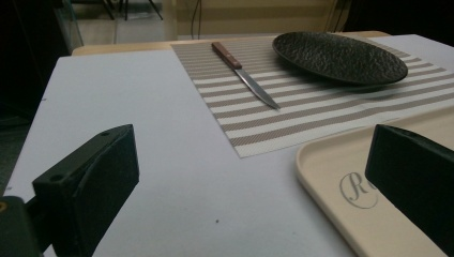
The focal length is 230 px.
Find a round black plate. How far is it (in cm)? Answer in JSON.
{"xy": [334, 56], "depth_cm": 40.3}
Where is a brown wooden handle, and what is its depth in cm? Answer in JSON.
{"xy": [220, 49], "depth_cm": 38.4}
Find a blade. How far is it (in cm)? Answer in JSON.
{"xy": [256, 88], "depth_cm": 30.6}
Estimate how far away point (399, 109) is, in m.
0.297
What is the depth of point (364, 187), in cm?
18.9
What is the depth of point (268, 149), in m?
0.220
